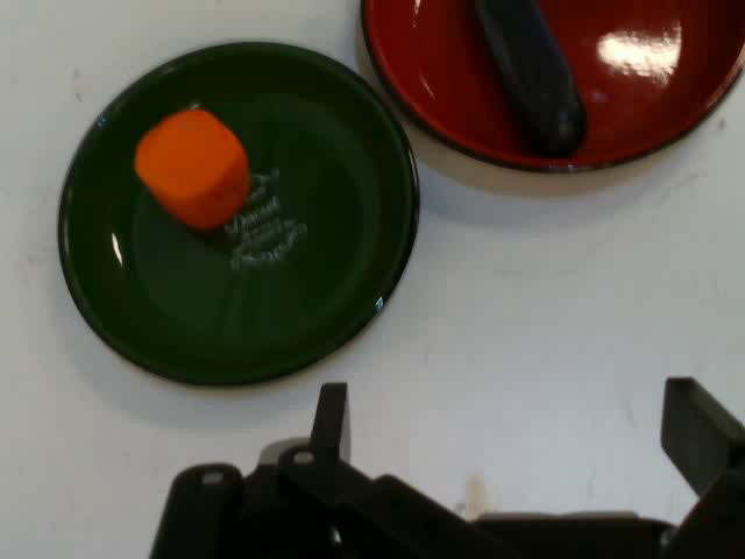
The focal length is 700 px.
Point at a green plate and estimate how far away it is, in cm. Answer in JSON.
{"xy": [241, 303], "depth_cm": 44.3}
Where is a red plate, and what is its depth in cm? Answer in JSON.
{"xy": [655, 63], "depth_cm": 45.9}
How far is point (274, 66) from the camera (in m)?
0.46
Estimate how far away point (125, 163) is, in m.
0.47
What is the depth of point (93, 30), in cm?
51.7
